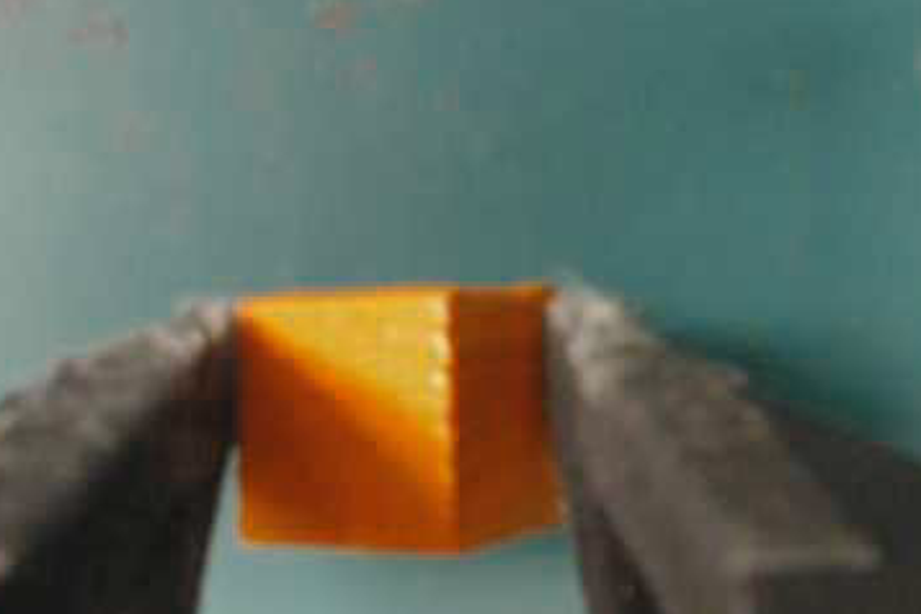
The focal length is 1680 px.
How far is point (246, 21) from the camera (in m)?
0.179
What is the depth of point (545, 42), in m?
0.177
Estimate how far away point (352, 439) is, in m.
0.143
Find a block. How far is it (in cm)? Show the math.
Pixel: (393, 403)
Edge pixels: (241, 423), (545, 416)
Size in the image = √((545 − 241)² + (423 − 416)²) = 304 px
Actual size ≈ 2.7 cm
Depth = focal length × actual size ÷ size in the image = 1680 × 2.7 ÷ 304 = 14.9 cm
